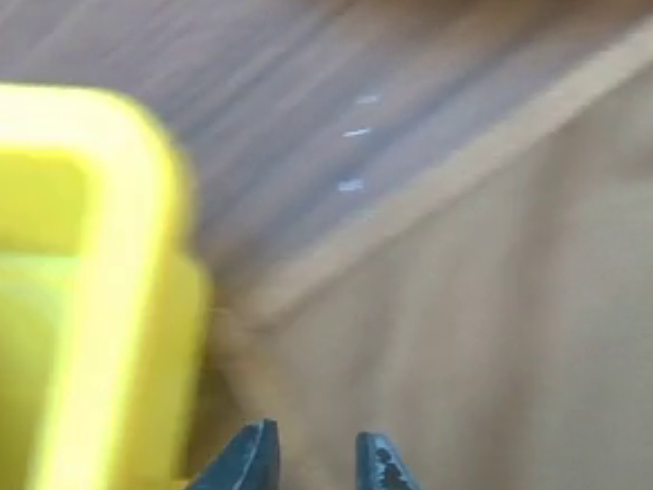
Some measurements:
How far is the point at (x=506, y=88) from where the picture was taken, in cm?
19.8
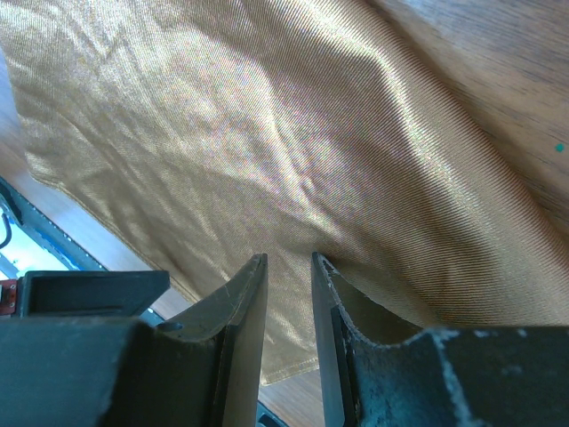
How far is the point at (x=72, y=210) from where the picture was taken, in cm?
33.4
